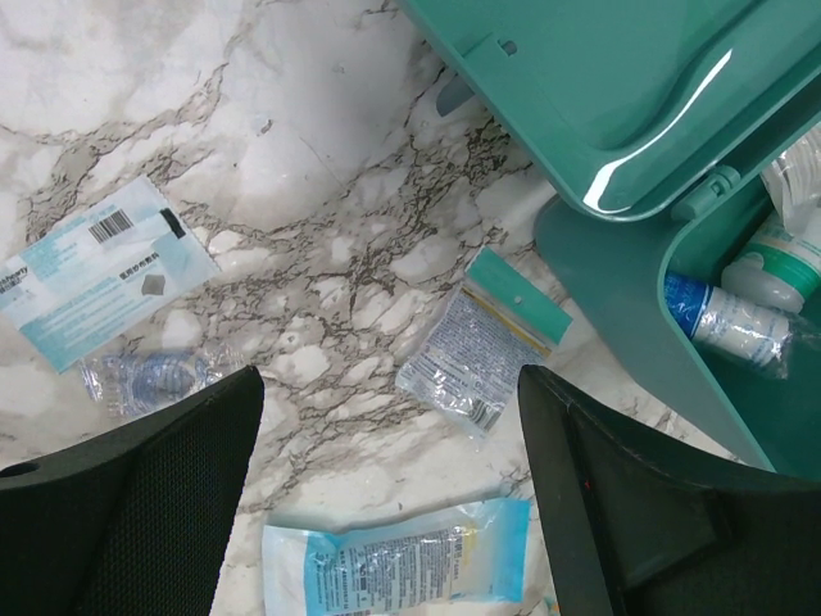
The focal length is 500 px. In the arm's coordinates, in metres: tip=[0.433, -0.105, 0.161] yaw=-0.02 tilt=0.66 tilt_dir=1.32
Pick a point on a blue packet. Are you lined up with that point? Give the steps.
Blue packet: at (459, 552)
Where the gripper would land if lowered vertically: (355, 291)
Error right in the image ≈ 0.060 m
Error up in the image ≈ -0.172 m
Image right, in the arm's axes = (cos(yaw), sin(yaw)) = (cos(-0.02), sin(-0.02)) = (1.000, -0.020)
Image up, in the arm's axes = (-sin(yaw), cos(yaw)) = (0.020, 1.000)
Move = error right × image right + error up × image up = 0.060 × (1.000, -0.020) + (-0.172) × (0.020, 1.000) = (0.057, -0.173) m
Target = tip + move = (0.433, -0.105) + (0.057, -0.173) = (0.490, -0.278) m
Distance to move = √(0.057² + (-0.173)²) = 0.182 m
Lined up (within 0.02 m)? 0.182 ≥ 0.02, so no
